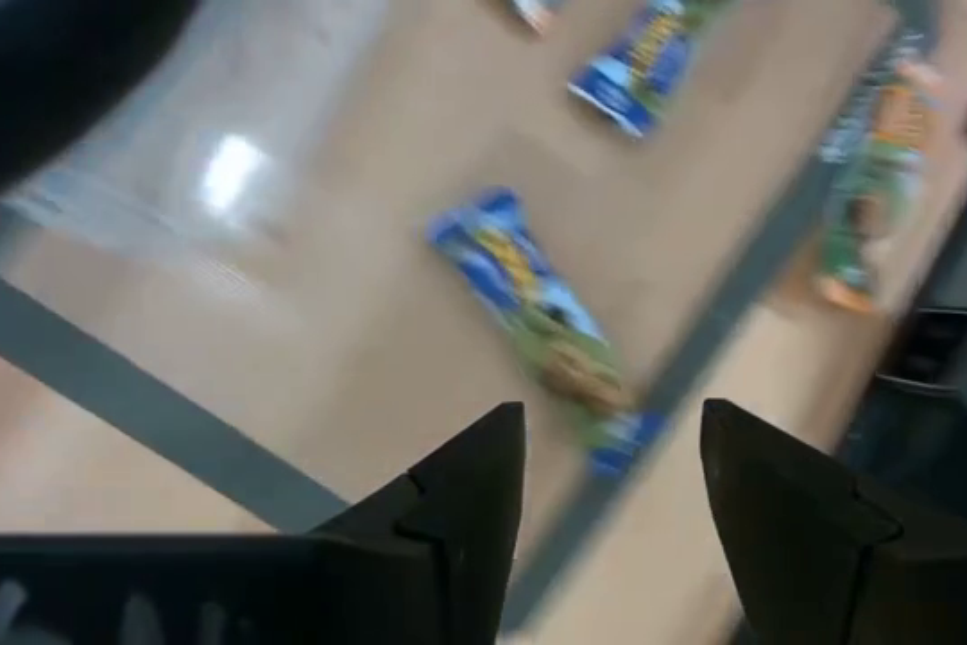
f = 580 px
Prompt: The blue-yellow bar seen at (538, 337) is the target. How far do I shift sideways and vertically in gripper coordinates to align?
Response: Left 2.3 cm, down 3.8 cm

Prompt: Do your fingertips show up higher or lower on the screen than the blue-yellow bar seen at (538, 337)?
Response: Lower

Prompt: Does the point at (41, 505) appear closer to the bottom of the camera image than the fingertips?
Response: Yes

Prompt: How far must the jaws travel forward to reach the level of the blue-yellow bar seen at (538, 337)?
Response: Roughly 14.9 cm

